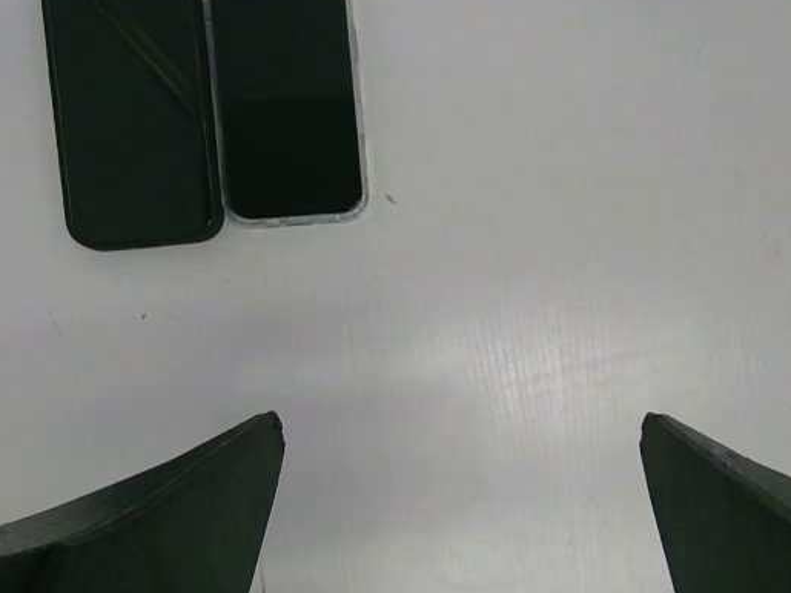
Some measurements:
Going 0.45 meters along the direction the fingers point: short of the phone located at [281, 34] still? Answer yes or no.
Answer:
No
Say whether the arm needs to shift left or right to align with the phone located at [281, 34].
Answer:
Confirmed: left.
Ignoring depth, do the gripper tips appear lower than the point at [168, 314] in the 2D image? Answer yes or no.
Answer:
Yes.
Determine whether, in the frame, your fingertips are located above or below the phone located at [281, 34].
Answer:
In the frame, the fingertips are below the phone located at [281, 34].
